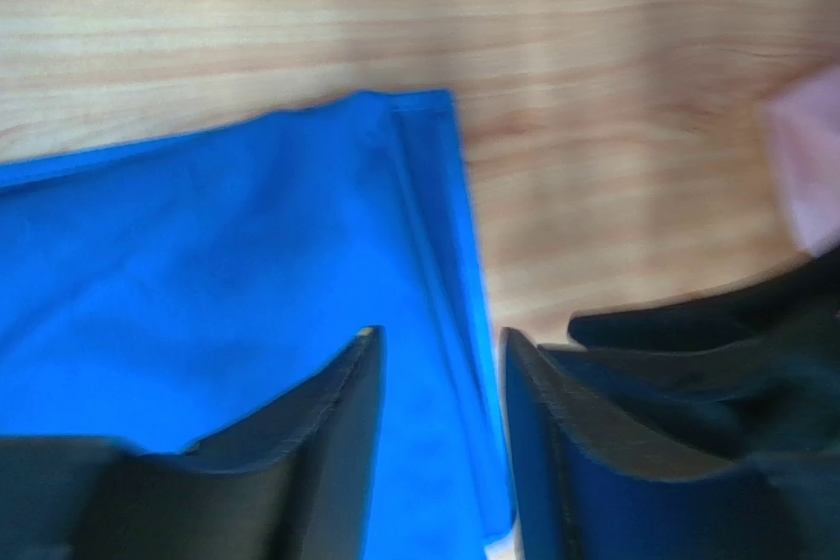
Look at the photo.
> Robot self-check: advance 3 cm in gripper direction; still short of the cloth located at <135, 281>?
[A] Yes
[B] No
A
